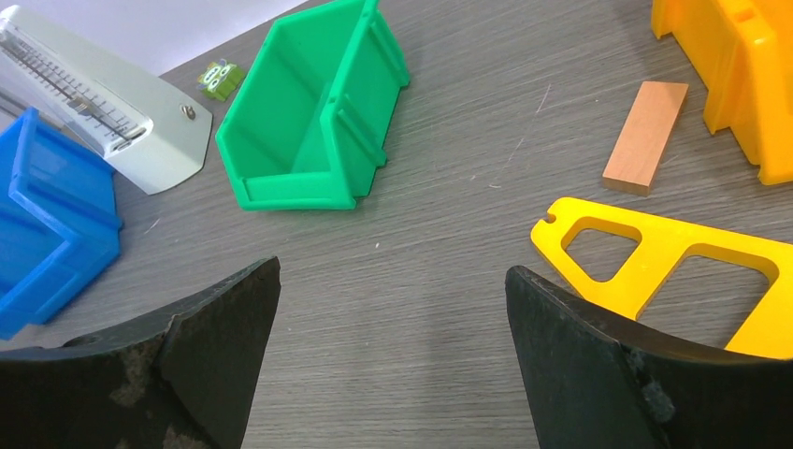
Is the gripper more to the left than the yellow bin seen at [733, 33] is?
Yes.
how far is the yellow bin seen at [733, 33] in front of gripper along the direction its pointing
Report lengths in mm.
Roughly 100 millimeters.
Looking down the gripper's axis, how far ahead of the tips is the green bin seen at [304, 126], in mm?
Roughly 254 millimeters.
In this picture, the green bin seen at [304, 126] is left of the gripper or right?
Left.
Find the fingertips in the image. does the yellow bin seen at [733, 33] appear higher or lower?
Higher.
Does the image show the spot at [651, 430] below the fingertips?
Yes.
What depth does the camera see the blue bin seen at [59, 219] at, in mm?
Roughly 406 millimeters.
